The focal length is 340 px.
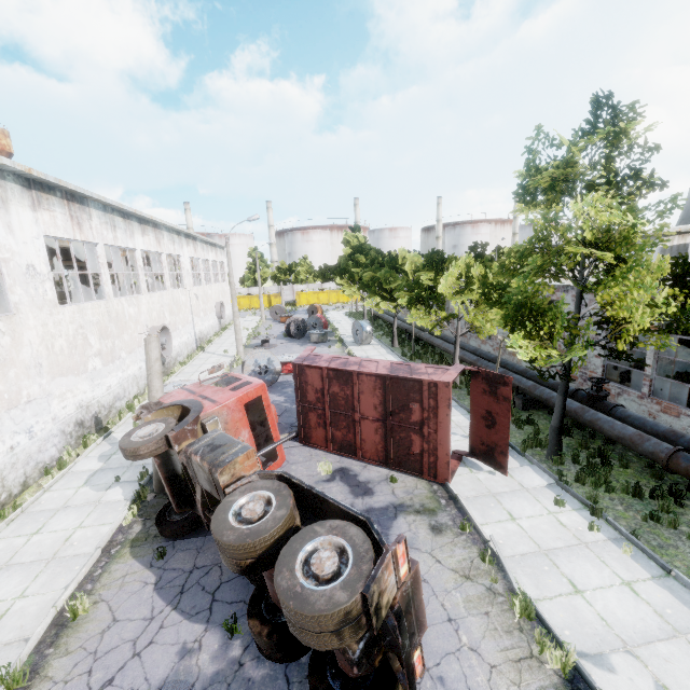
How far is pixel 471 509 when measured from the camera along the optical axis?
893 centimetres

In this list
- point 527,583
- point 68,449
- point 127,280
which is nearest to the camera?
point 527,583

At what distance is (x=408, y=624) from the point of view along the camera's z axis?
4727 millimetres

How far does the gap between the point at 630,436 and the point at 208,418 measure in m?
11.6

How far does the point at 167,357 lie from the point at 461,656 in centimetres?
2094

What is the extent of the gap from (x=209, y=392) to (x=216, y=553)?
12.8 feet

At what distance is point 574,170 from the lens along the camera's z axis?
28.4 ft

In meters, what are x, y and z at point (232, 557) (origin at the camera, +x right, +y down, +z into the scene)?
(-1.60, 3.02, 4.89)

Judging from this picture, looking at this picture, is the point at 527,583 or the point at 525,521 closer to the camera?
the point at 527,583

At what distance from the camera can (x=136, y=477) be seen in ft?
36.8

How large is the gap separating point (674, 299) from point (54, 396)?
19301 millimetres

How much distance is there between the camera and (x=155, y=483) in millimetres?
10320

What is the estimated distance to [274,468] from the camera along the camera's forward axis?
1031 centimetres

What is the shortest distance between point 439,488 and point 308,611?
6.88 m

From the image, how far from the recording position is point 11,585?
738 centimetres

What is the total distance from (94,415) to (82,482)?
4407mm

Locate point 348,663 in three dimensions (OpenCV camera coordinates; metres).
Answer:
(0.05, 4.05, 4.38)

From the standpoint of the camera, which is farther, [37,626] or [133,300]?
[133,300]

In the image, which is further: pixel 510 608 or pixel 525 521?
pixel 525 521

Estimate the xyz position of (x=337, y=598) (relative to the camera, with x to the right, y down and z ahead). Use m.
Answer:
(-0.08, 2.83, 3.85)

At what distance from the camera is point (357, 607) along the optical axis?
386 cm

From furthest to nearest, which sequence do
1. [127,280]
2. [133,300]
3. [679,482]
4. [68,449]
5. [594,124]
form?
1. [127,280]
2. [133,300]
3. [68,449]
4. [679,482]
5. [594,124]

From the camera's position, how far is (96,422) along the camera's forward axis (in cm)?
1473
